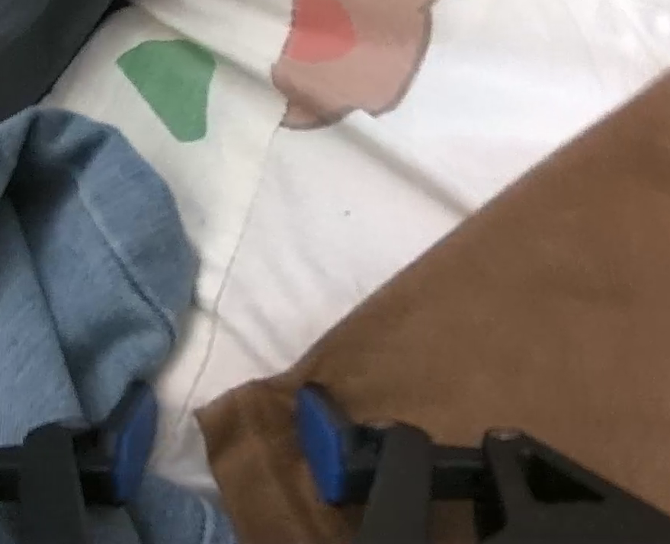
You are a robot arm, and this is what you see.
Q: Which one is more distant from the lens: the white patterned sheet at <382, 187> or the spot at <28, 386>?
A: The white patterned sheet at <382, 187>.
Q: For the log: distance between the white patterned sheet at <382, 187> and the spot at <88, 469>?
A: Approx. 11.6 centimeters.
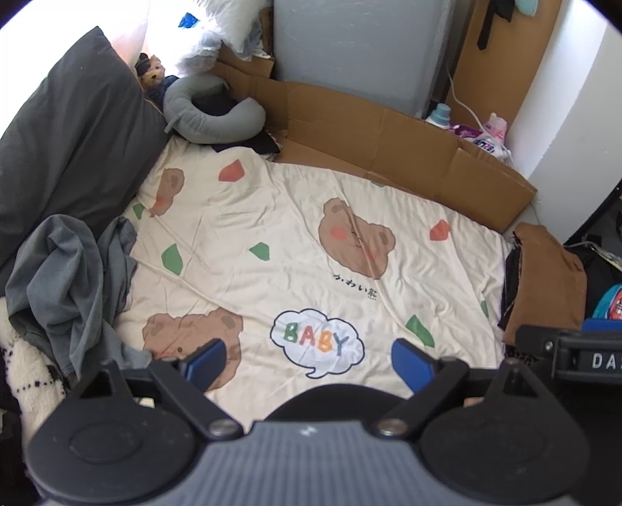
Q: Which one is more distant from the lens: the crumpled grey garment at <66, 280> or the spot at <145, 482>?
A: The crumpled grey garment at <66, 280>.
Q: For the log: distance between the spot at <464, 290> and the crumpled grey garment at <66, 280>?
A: Approx. 83.2 centimeters.
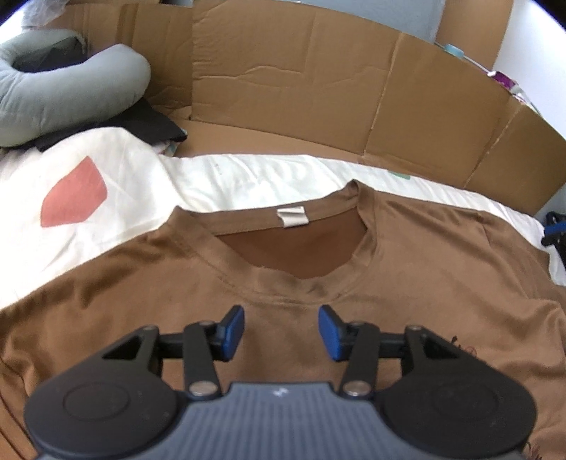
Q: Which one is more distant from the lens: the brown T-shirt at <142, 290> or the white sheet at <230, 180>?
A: The white sheet.
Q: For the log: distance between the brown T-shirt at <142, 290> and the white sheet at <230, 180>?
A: Approx. 13.6 centimeters.
